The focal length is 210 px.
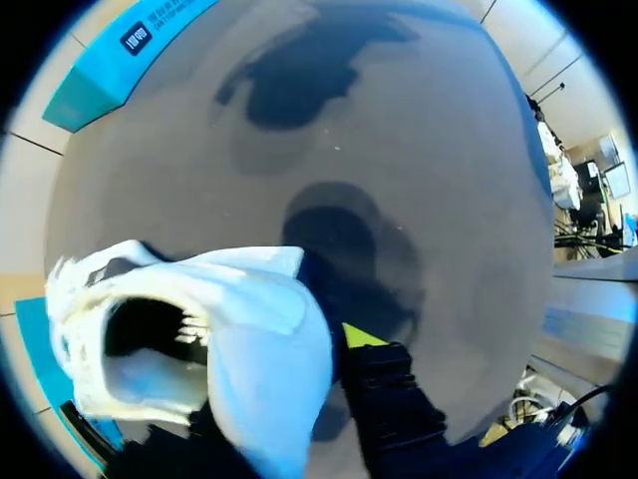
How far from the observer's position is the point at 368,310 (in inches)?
5.71

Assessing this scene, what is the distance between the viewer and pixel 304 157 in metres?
0.150

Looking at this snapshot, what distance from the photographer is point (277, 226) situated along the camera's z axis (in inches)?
5.85

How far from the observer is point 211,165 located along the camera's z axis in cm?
15.2

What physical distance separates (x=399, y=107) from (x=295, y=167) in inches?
4.42

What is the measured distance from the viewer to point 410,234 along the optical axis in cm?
14.7

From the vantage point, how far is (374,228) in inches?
5.80

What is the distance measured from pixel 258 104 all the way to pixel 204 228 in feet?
0.389

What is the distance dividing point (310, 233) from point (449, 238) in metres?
0.111

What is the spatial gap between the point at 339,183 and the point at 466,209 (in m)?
0.112

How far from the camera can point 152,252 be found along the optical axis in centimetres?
15.0

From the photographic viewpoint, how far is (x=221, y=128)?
0.153 meters

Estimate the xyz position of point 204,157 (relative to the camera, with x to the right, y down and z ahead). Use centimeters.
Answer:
(-9.7, -7.5, 15.2)

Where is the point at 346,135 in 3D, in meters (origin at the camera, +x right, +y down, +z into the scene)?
(0.023, -0.087, 0.151)

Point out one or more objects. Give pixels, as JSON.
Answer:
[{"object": "shoe", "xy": [180, 289]}]
